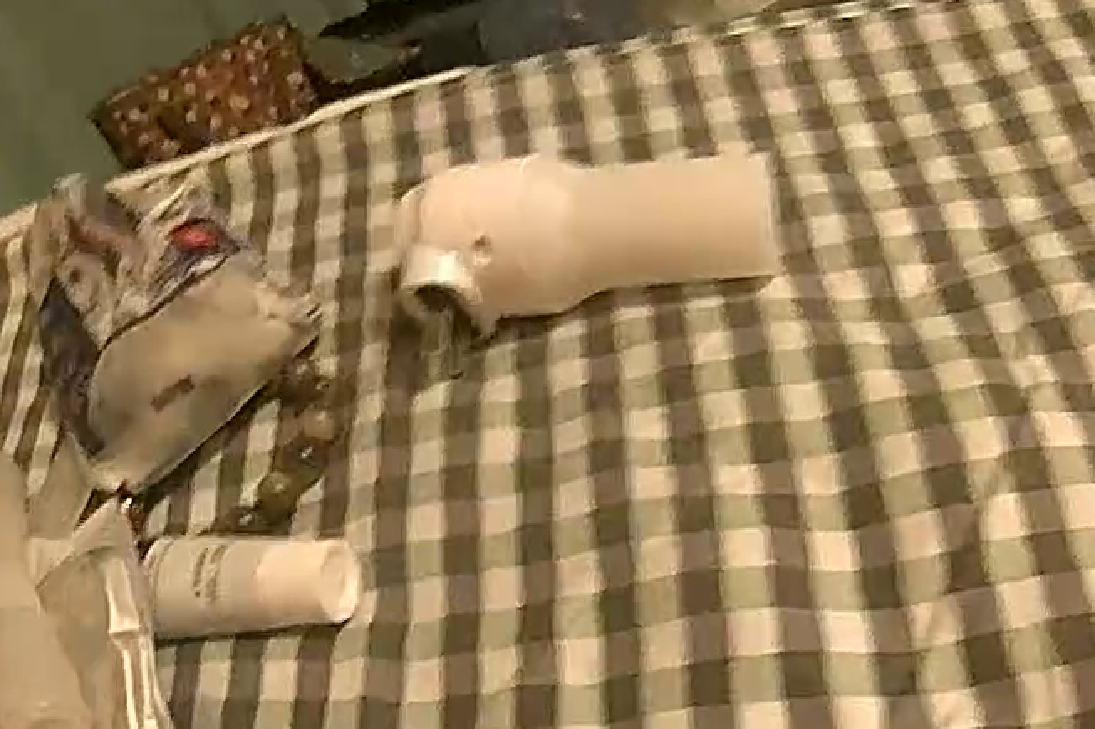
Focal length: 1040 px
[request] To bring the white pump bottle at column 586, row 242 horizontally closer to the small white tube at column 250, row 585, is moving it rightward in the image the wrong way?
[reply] Yes
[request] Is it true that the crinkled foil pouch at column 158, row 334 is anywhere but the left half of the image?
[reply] No
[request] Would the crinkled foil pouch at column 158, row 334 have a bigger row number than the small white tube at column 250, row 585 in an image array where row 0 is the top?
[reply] No
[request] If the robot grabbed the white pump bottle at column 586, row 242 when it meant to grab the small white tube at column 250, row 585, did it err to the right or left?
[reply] Right
